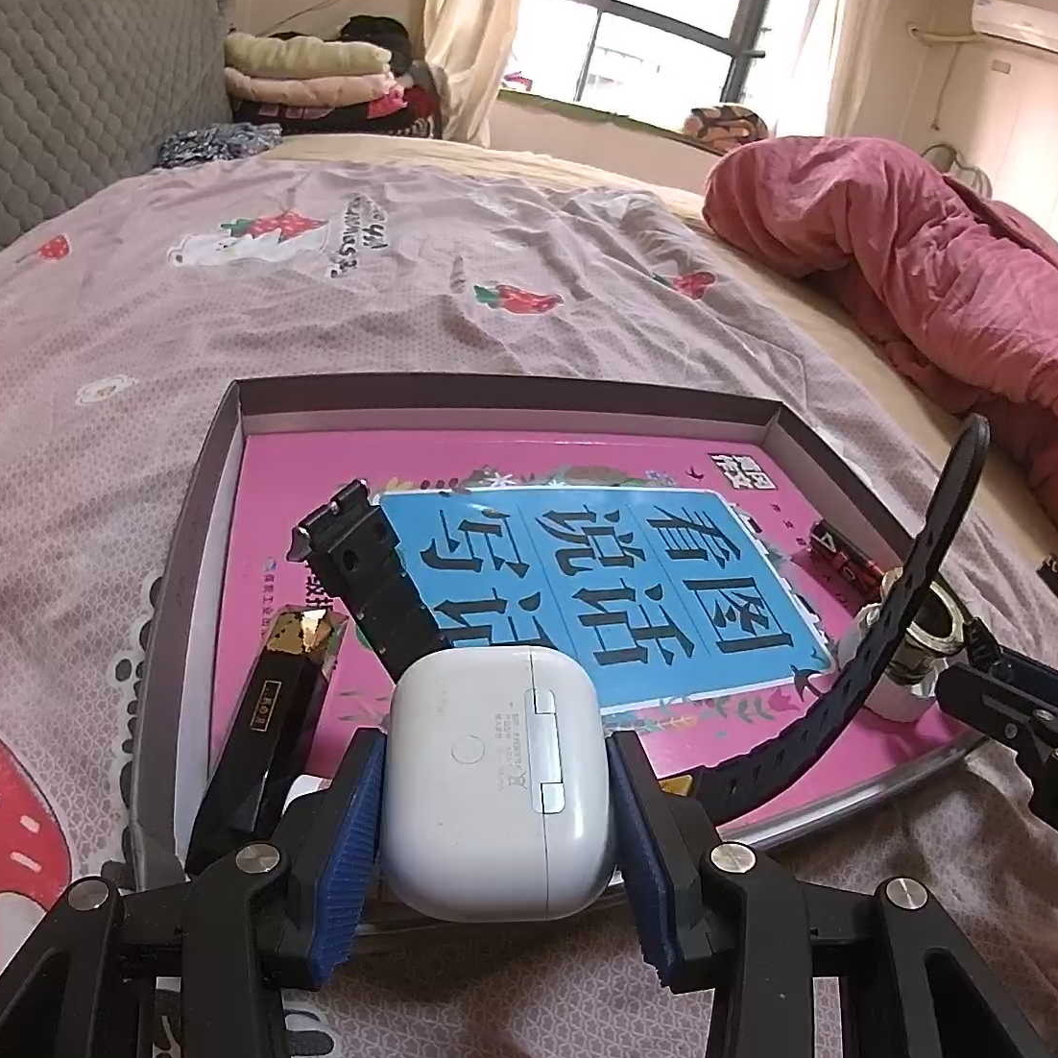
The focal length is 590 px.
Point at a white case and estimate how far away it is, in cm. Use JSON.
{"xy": [498, 828], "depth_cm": 9.6}
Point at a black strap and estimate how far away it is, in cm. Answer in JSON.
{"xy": [749, 780], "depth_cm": 12.1}
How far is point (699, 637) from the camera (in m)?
0.210
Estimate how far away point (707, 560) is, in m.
0.242
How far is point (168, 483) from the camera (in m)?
0.222
